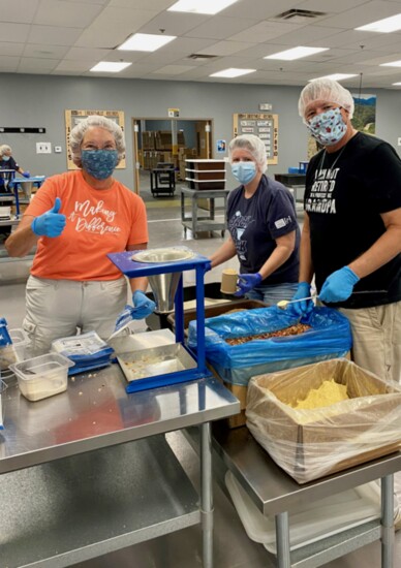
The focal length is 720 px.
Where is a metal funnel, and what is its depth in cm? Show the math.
Location: (166, 279)
Opposite edges: (163, 313), (164, 248)
Size in the image = √((164 − 163)² + (313 − 248)²) = 65 px
Real size ≈ 22.2 cm
Distance = focal length × real size ÷ size in the image = 720 × 22.2 ÷ 65 = 245.9 cm
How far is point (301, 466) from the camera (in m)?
2.225
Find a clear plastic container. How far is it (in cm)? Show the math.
Location: (42, 376)
Opposite edges: (19, 382), (72, 365)
Size in the image = √((72 − 19)² + (382 − 365)²) = 56 px
Real size ≈ 18.8 cm
Distance = focal length × real size ÷ size in the image = 720 × 18.8 ÷ 56 = 241.7 cm
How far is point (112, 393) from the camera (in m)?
2.416
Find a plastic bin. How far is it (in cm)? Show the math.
Location: (308, 514)
Opposite edges: (242, 518), (395, 508)
Size in the image = √((395 − 242)² + (518 − 508)²) = 153 px
Real size ≈ 54.2 cm
Distance = focal length × real size ÷ size in the image = 720 × 54.2 ÷ 153 = 255.1 cm
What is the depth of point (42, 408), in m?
2.334
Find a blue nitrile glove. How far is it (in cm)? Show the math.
Location: (50, 222)
Opposite edges: (37, 234), (60, 199)
Size in the image = √((60 − 37)² + (234 − 199)²) = 42 px
Real size ≈ 16.0 cm
Distance = focal length × real size ÷ size in the image = 720 × 16.0 ÷ 42 = 274.3 cm
